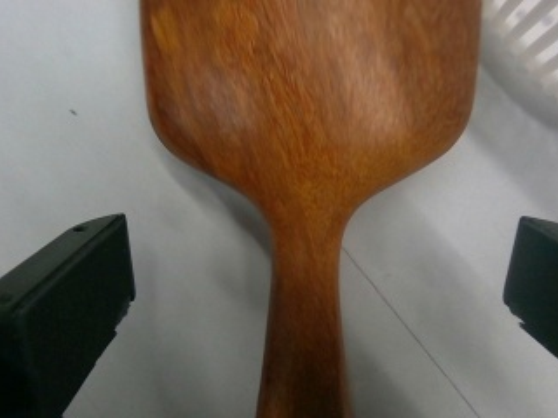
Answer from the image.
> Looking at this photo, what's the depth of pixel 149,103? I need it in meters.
0.085 meters
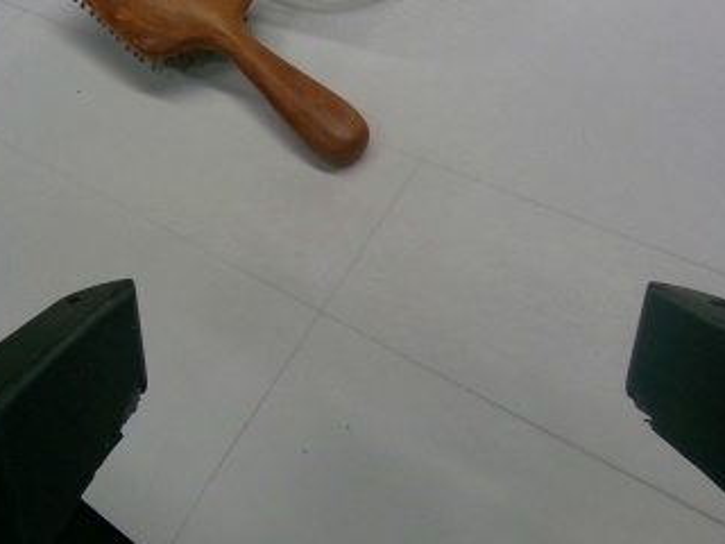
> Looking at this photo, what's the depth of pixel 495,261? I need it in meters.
0.216 meters
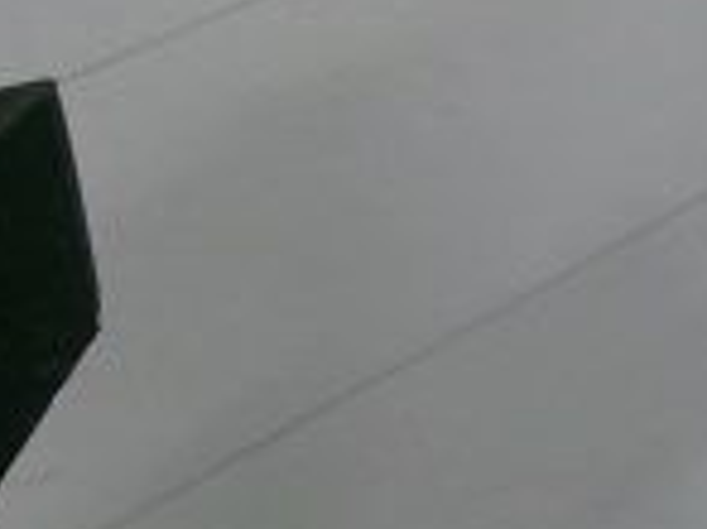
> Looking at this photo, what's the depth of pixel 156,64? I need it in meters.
0.235 meters
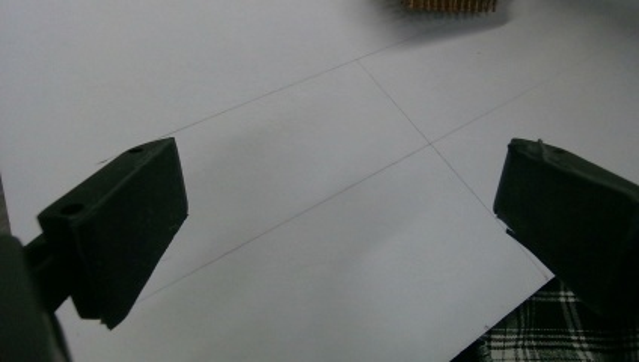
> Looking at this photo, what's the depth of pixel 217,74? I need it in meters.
0.246 meters
